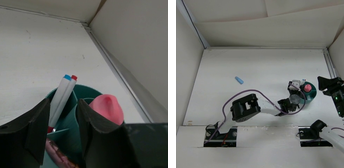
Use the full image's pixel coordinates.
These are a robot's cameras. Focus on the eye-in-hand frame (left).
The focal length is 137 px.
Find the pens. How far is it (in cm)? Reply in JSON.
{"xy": [61, 95], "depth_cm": 21.6}
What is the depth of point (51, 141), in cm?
17.9
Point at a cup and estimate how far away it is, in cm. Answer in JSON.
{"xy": [90, 91], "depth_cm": 25.7}
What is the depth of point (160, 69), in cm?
43.0
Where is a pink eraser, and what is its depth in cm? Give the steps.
Pixel: (106, 109)
Edges: (95, 97), (123, 115)
Size in the image = sqrt((123 - 95)^2 + (115 - 97)^2) = 33 px
Actual size ≈ 3.7 cm
Depth = focal length * actual size / size in the image = 137 * 3.7 / 33 = 15.4 cm
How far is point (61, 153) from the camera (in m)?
0.186
